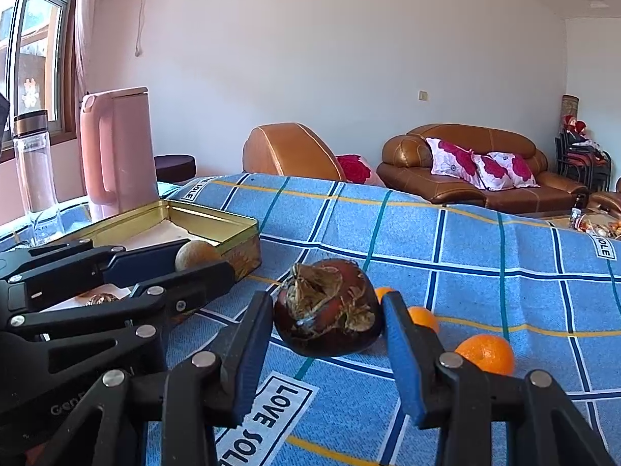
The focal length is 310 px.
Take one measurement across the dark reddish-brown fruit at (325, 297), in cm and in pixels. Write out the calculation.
Real size: about 3.8 cm
Opposite edges: (320, 260), (334, 356)
Apparent size = sqrt((334 - 320)^2 + (356 - 260)^2) = 97 px
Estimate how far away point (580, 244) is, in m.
0.29
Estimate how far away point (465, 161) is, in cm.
229.3
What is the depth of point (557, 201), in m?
2.31
